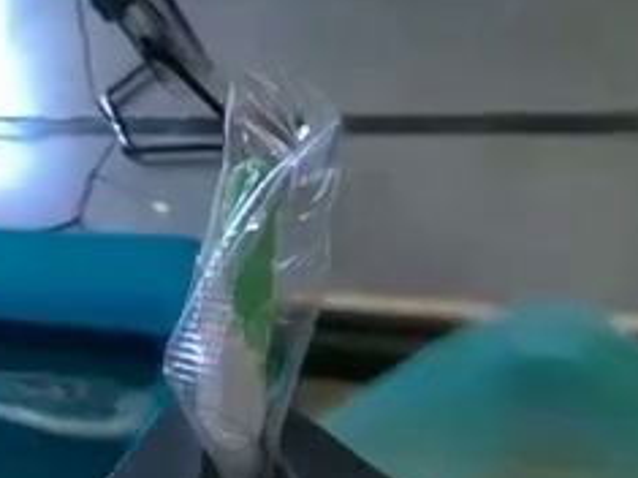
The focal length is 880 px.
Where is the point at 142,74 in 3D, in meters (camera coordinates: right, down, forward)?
(-0.449, -0.415, 2.204)

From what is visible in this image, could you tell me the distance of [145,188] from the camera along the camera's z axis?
1.854 m

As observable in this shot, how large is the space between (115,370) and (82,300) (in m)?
0.031

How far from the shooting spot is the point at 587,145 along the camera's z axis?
1.769m

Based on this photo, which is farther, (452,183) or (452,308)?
(452,183)

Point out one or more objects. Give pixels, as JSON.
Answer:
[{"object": "wrapped green toothbrush", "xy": [248, 316]}]

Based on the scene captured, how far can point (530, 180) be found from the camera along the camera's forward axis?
67.38 inches

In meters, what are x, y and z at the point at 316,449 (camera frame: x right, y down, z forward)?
(-0.001, 0.022, 0.091)

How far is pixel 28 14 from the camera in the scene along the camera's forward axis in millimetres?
2570

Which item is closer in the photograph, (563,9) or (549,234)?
(549,234)

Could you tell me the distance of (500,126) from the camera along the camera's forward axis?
72.95 inches

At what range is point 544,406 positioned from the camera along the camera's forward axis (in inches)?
10.67

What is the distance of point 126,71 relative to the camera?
2.230m

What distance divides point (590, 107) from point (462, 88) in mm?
258

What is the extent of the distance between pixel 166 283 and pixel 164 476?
244 mm

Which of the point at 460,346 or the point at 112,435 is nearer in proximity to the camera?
the point at 460,346

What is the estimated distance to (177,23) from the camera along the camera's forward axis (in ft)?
5.966

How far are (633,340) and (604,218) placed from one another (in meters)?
1.420
